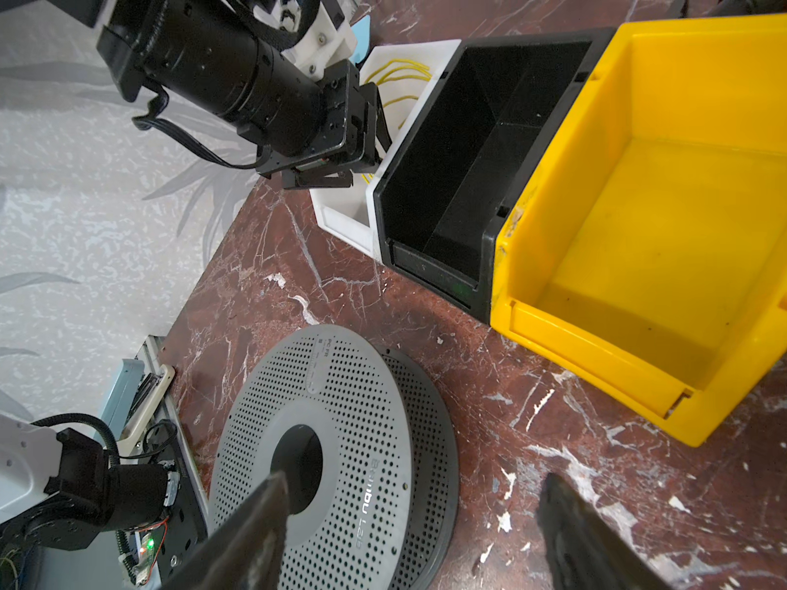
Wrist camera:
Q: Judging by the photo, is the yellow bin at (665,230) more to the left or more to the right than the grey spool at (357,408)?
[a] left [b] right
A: b
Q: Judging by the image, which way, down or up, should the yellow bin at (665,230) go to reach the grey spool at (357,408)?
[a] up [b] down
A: b
